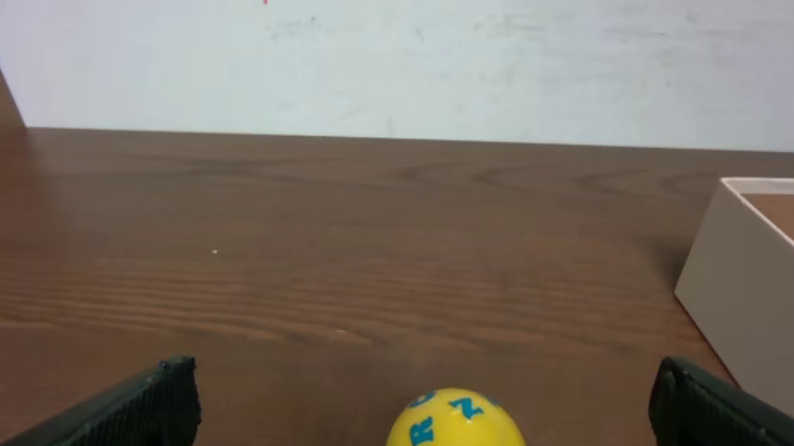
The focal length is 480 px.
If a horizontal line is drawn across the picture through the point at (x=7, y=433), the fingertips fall above it.
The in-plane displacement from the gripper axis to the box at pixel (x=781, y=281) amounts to 208 mm right and 81 mm down.
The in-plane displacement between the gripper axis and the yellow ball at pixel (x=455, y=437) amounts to 15 mm right and 100 mm down.
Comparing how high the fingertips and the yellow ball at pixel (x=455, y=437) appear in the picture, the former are higher.
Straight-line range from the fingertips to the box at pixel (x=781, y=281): 272 mm.
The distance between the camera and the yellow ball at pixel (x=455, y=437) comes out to 200 mm.
